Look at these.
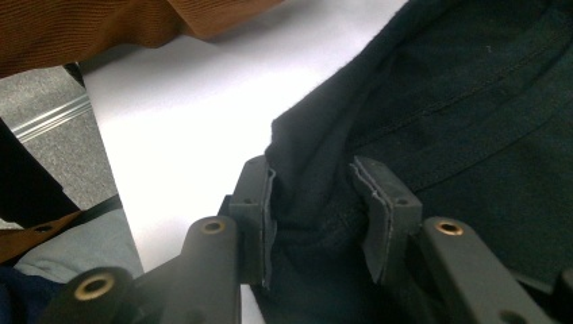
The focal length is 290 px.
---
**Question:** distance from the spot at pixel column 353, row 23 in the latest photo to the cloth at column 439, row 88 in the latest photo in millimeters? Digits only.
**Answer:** 78

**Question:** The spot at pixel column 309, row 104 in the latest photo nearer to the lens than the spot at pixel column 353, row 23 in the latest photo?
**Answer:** Yes.

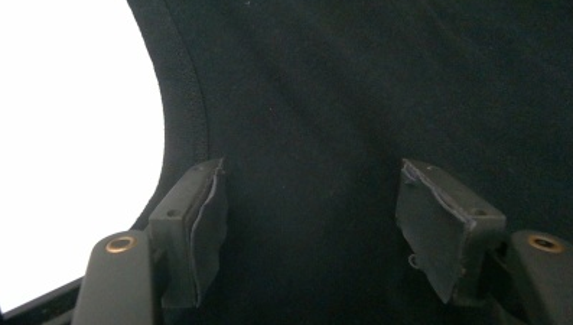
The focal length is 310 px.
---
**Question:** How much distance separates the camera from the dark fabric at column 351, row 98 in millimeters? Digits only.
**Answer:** 123

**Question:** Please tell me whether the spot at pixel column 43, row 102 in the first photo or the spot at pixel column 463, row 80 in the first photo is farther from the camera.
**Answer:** spot at pixel column 43, row 102 in the first photo

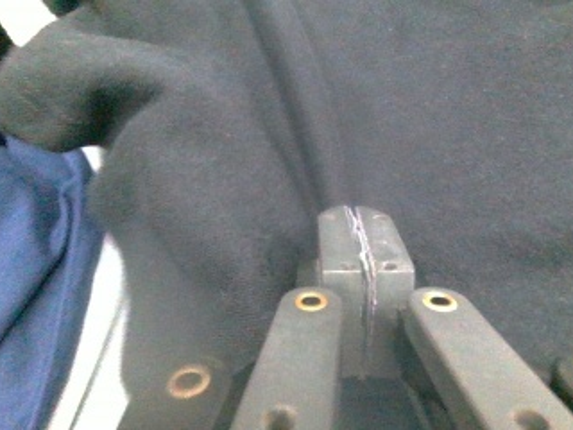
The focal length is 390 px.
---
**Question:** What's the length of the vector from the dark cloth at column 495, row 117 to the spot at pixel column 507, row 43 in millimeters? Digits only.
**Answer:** 37

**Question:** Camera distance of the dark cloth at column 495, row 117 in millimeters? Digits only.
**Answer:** 159

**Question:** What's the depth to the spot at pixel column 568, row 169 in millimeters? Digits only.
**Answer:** 142

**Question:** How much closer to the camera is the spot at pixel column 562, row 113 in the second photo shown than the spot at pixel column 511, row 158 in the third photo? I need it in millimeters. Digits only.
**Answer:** 27

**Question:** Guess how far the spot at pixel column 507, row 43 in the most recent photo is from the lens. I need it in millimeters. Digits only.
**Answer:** 165

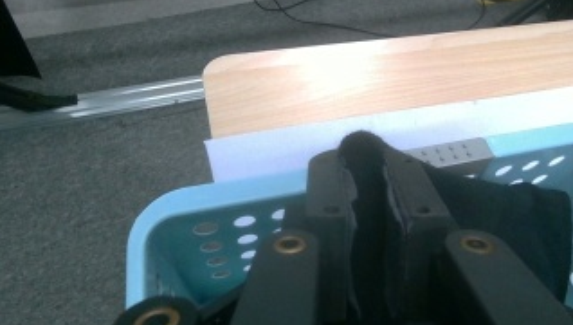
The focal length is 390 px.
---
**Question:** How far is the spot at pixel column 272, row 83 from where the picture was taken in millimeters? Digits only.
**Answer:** 319

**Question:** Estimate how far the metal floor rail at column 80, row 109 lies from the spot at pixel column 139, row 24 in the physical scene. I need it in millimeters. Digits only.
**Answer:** 382

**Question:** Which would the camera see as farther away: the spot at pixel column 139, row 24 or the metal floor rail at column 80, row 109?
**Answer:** spot at pixel column 139, row 24

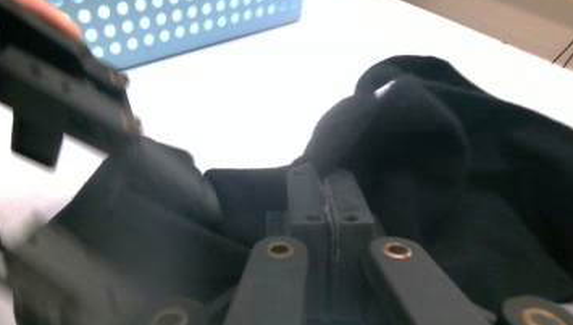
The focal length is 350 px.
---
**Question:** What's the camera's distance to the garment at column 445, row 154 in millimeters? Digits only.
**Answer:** 141

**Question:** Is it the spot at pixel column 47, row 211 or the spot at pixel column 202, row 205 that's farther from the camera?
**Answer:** spot at pixel column 47, row 211

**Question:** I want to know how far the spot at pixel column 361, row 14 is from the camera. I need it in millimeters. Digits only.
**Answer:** 432

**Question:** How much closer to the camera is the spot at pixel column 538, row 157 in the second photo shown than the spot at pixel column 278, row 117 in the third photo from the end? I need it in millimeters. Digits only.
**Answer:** 41

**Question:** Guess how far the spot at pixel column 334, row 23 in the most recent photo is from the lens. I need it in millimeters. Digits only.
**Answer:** 412

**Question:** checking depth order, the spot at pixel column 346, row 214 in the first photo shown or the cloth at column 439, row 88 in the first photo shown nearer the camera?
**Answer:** spot at pixel column 346, row 214 in the first photo shown

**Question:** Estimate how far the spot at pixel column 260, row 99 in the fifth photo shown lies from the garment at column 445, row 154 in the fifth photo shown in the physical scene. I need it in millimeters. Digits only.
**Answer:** 186

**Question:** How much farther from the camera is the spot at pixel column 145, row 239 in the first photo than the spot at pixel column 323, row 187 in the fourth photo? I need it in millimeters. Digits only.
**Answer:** 24

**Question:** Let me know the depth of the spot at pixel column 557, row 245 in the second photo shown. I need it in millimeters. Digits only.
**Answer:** 62

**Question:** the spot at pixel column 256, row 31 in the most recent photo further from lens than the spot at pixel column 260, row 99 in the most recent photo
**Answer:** Yes.

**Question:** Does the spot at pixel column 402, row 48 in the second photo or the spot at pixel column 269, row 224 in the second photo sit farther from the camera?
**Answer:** spot at pixel column 402, row 48 in the second photo

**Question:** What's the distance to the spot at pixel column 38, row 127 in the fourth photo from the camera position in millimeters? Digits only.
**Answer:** 1085

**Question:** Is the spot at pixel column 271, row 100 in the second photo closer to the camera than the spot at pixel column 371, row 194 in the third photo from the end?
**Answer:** Yes.

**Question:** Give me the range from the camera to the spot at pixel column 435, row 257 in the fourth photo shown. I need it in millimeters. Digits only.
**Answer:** 74

